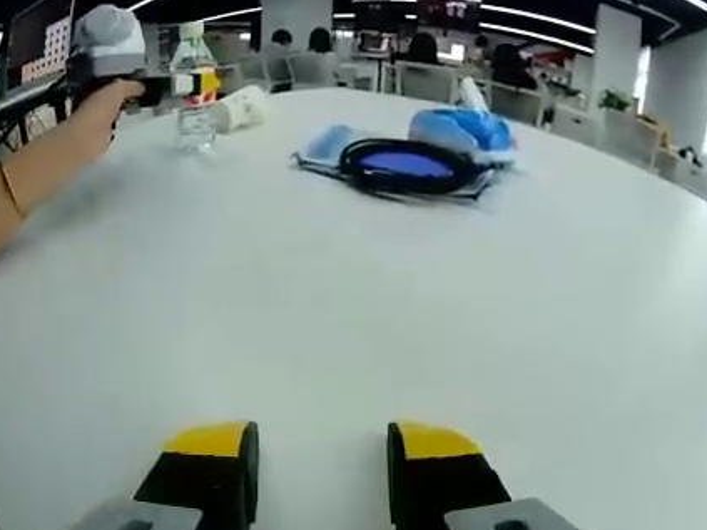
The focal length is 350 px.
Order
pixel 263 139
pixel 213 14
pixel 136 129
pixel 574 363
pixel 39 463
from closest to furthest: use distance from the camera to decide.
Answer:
pixel 39 463 < pixel 574 363 < pixel 263 139 < pixel 136 129 < pixel 213 14

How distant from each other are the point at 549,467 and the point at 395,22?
4.582 meters

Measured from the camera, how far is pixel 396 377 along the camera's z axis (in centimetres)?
15.5

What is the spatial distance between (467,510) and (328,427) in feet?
0.255

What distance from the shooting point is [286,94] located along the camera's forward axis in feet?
3.226

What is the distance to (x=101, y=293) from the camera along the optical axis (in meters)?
0.180

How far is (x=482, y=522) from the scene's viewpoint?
56mm

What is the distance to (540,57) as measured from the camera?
13.379 feet

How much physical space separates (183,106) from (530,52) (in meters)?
5.555

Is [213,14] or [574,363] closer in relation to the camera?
[574,363]

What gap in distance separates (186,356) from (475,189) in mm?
283

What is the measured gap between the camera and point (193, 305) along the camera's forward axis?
18.1 cm

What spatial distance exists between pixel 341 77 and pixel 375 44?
0.772 metres

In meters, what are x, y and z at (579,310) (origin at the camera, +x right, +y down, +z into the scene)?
(0.154, 0.030, 0.205)

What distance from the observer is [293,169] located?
1.227ft

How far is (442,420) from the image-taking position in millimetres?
137

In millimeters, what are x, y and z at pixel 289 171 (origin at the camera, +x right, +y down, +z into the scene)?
(-67, -101, 370)

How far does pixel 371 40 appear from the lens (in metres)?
3.693

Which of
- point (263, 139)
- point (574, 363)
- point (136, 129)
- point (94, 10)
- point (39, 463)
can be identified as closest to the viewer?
point (39, 463)

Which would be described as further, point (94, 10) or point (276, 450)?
point (94, 10)

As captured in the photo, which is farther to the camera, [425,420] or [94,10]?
[94,10]

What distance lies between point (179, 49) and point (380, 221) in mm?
355

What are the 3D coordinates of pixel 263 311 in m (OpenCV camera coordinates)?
(-0.048, 0.025, 0.184)
